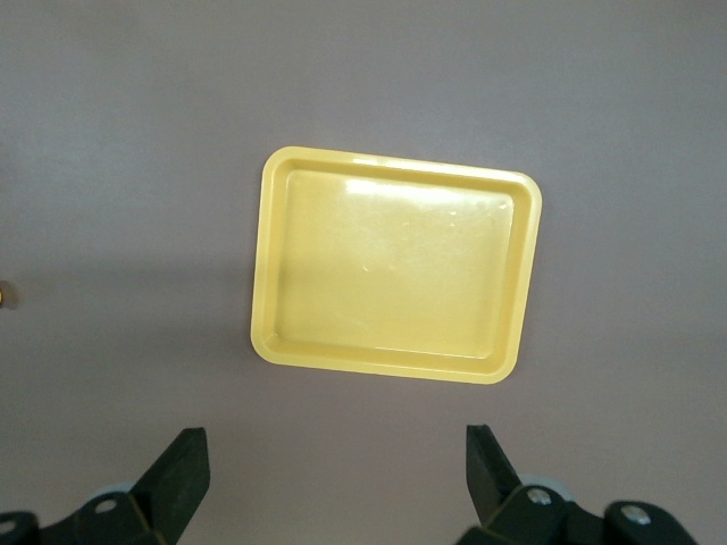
1. How far from the tips of my gripper is the yellow tray at pixel (392,269)?
(a) 0.404 m
(b) 0.196 m
(a) 0.404 m
